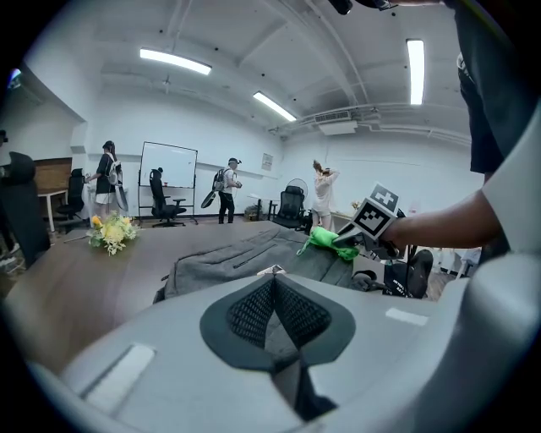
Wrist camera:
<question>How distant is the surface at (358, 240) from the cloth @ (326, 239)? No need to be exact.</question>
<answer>approx. 100 millimeters</answer>
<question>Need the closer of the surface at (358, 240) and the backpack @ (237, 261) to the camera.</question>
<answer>the surface at (358, 240)</answer>
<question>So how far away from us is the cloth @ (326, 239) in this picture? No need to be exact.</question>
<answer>approx. 348 millimeters</answer>
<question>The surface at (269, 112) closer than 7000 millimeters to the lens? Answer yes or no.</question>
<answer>yes</answer>
